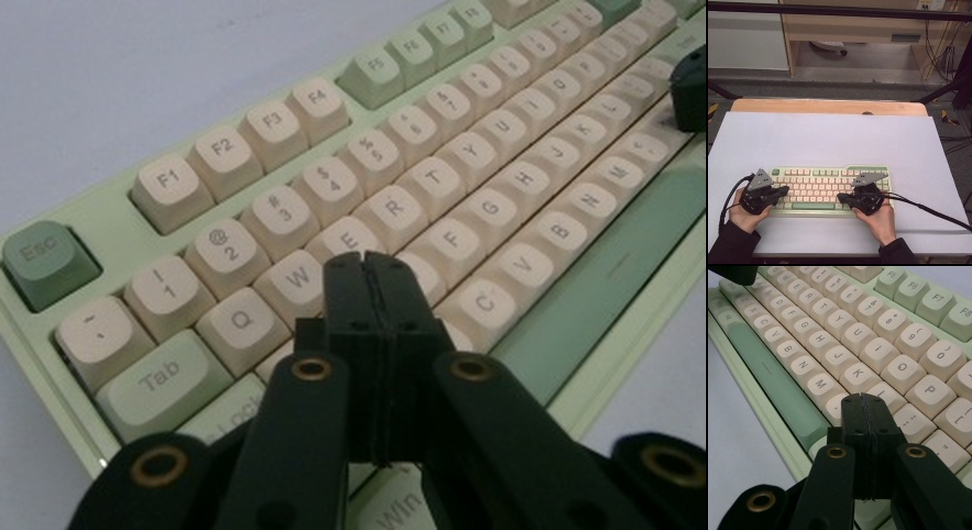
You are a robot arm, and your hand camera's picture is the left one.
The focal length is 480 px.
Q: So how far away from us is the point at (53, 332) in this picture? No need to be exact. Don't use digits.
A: Eleven centimetres.
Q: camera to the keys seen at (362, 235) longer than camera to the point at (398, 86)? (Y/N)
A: N.
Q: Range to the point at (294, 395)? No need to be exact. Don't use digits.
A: Six centimetres.
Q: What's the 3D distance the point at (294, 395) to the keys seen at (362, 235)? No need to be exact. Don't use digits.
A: Eight centimetres.
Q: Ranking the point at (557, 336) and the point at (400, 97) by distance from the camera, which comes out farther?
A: The point at (400, 97).
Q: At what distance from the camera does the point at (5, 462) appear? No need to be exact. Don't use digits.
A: Twelve centimetres.
